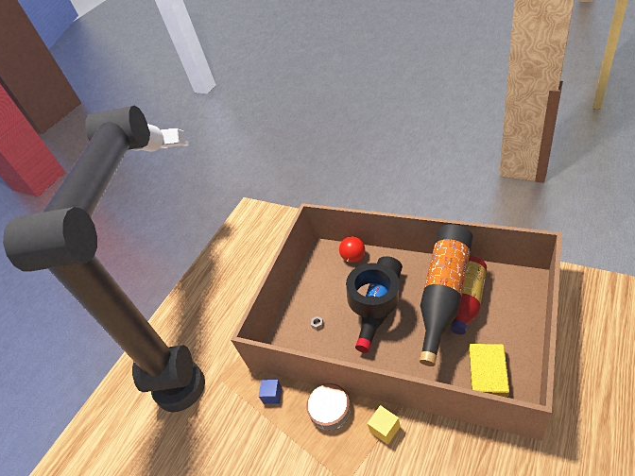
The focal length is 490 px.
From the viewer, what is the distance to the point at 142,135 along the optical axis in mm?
1022

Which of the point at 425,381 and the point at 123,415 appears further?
the point at 123,415

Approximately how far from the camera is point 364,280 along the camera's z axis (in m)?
1.08

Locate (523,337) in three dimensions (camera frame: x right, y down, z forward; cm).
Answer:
(42.4, 20.6, 100.2)

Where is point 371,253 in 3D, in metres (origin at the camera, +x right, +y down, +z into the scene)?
(0.138, 0.040, 1.238)

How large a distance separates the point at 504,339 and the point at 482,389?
0.14 m

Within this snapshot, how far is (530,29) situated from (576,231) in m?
0.86

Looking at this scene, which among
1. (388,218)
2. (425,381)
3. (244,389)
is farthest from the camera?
(388,218)

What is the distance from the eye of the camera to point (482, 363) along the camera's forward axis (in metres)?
0.95

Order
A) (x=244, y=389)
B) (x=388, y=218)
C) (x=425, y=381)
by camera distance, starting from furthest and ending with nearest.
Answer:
(x=388, y=218), (x=244, y=389), (x=425, y=381)

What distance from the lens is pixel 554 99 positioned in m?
1.99

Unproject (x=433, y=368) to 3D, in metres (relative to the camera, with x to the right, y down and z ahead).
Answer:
(0.236, 0.267, 0.998)

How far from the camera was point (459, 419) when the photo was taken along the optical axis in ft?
3.01

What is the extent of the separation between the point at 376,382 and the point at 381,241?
408mm

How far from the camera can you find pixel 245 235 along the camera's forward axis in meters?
1.38

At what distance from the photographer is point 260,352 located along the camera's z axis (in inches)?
39.48

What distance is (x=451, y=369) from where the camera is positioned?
98.8 cm

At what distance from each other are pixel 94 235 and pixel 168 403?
1.417 feet

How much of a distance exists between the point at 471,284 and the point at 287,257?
0.43 m

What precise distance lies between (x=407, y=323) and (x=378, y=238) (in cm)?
24.1

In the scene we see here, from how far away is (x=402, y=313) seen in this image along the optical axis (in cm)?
110.2
